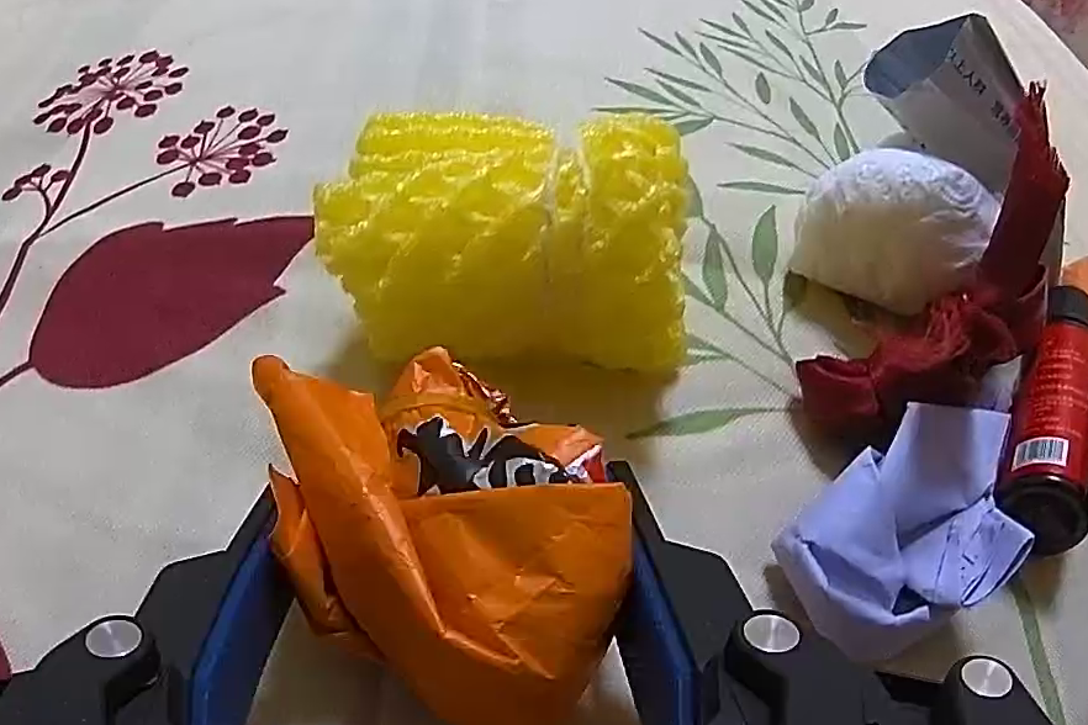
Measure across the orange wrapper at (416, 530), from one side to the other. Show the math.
True size: about 4.4 cm
Edges: (350, 650), (495, 391)
Apparent size = sqrt((495 - 350)^2 + (650 - 391)^2) = 297 px
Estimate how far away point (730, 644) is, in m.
0.07
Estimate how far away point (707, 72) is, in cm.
23.6
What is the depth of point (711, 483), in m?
0.14
